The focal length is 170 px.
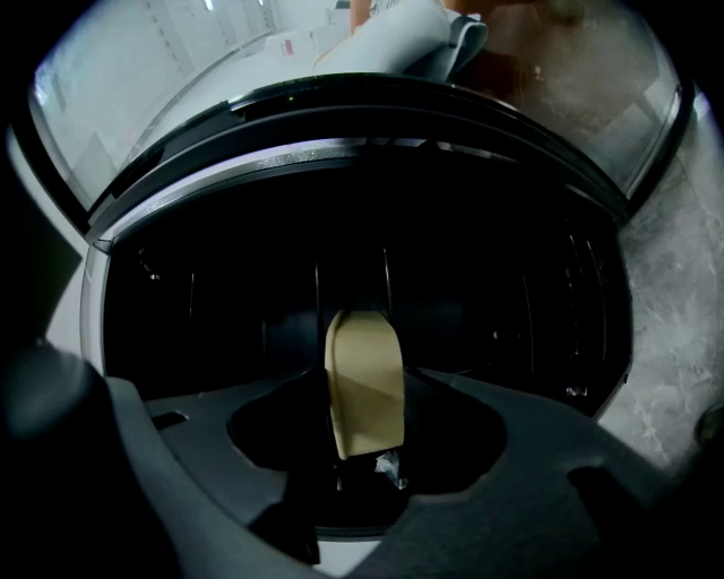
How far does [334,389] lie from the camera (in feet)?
0.30

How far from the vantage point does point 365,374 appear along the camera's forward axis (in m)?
0.09

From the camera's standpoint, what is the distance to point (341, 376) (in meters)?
0.09

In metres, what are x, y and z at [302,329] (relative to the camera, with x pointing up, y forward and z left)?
(-0.099, 0.382, 0.144)

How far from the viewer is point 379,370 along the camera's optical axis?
0.313 feet

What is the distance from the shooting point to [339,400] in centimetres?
8.9

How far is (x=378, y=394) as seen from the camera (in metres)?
0.09

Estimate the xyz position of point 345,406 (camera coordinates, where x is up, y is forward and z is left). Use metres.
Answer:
(-0.070, 0.088, 0.011)

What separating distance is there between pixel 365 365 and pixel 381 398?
0.02 m

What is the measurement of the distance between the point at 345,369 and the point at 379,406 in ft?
0.10

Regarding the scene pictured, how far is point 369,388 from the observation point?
0.09m

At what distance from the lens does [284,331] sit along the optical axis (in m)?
0.38
